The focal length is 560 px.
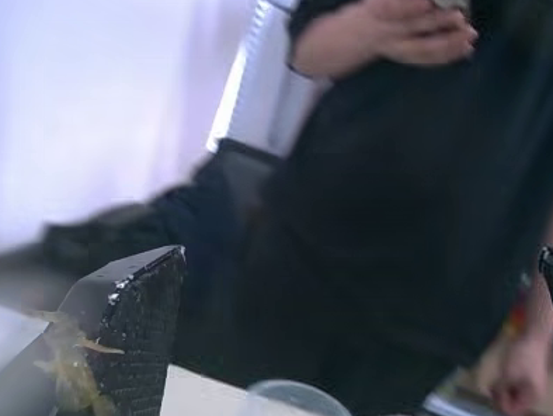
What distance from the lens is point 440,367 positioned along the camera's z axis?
2.503 ft

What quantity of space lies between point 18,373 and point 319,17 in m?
0.733

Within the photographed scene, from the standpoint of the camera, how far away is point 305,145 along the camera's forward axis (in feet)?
2.437

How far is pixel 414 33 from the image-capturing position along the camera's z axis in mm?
597

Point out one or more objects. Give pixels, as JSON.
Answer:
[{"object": "person", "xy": [482, 122]}]

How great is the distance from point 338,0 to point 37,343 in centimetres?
72.7

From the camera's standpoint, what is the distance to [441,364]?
0.758 metres

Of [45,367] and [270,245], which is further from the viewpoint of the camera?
[270,245]

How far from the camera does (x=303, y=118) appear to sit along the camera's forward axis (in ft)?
2.495

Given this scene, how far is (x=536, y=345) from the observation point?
0.734 m

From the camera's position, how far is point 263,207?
0.804 meters

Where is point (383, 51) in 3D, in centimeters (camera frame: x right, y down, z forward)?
(12.3, -17.9, 62.9)

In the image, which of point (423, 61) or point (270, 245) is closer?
point (423, 61)

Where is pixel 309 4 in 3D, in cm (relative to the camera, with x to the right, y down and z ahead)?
(4.5, -27.5, 75.2)

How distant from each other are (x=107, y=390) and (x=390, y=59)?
24.80 inches

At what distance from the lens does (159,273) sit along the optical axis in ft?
0.291

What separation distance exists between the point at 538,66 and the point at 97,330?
675 millimetres
